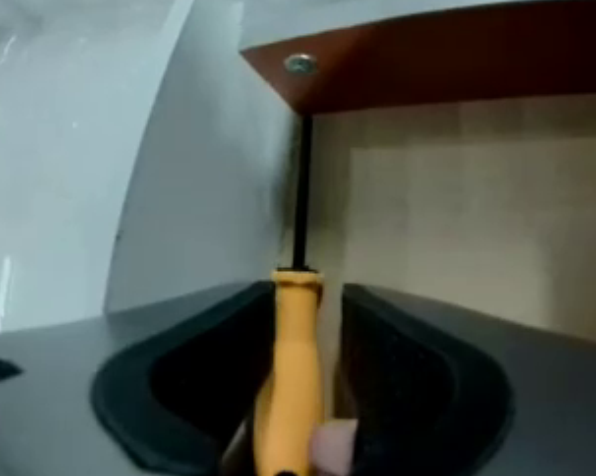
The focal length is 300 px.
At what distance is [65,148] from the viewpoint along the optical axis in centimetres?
71.0

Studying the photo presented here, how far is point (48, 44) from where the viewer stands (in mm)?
762

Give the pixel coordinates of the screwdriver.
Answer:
(290, 380)

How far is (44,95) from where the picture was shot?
743mm

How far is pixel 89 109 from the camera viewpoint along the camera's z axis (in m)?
0.72

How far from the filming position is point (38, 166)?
715mm

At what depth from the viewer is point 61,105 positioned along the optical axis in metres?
0.73
